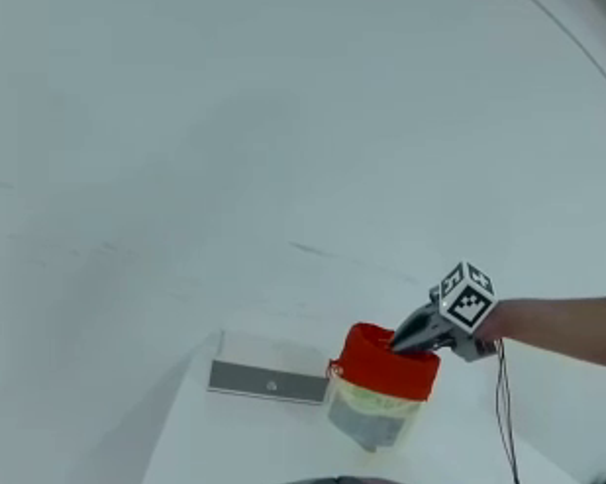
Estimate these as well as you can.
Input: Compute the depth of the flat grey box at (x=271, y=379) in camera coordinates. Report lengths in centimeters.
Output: ~52.8 centimeters.
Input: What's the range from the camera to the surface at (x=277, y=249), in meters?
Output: ~0.673 meters.
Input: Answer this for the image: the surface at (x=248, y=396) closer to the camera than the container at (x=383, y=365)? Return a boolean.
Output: False
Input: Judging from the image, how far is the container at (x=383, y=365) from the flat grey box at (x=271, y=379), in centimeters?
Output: ~22.8 centimeters.
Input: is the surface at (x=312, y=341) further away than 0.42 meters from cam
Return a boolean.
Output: True
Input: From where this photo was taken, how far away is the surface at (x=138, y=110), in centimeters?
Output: ~63.0 centimeters.
